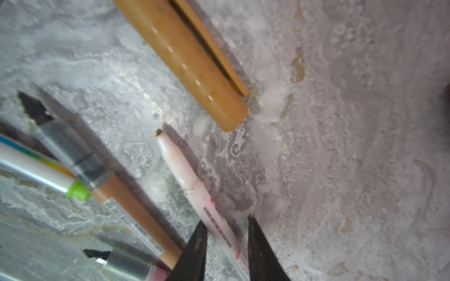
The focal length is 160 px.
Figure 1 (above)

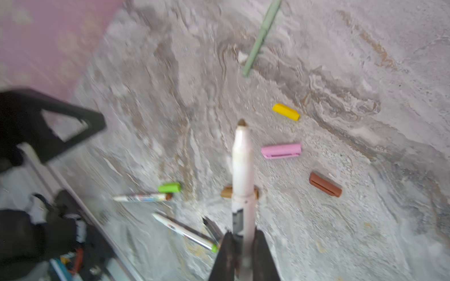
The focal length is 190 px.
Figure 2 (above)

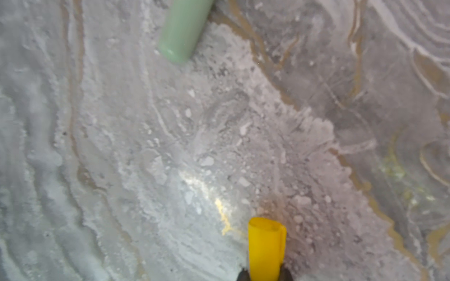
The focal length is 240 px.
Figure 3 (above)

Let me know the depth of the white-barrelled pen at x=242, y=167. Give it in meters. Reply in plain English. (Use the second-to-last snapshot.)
The range from the camera to the white-barrelled pen at x=242, y=167 is 0.081 m.

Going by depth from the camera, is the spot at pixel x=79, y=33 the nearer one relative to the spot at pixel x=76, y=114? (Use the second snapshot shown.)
No

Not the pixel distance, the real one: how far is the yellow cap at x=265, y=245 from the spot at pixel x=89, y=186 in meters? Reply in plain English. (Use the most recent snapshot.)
The estimated distance from the spot at pixel x=89, y=186 to the yellow cap at x=265, y=245 is 0.079 m.

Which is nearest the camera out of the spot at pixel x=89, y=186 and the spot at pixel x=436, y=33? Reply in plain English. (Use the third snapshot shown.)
Comparing how far the spot at pixel x=89, y=186 and the spot at pixel x=436, y=33 are from the camera, the nearer is the spot at pixel x=436, y=33.

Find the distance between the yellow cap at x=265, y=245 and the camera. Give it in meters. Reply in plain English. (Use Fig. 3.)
The distance from the camera to the yellow cap at x=265, y=245 is 0.081 m.

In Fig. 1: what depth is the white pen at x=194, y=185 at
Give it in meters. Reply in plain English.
By my estimate, the white pen at x=194, y=185 is 0.074 m from the camera.

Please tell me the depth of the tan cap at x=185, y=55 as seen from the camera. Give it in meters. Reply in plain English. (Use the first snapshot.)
Along the camera's viewing axis, the tan cap at x=185, y=55 is 0.051 m out.

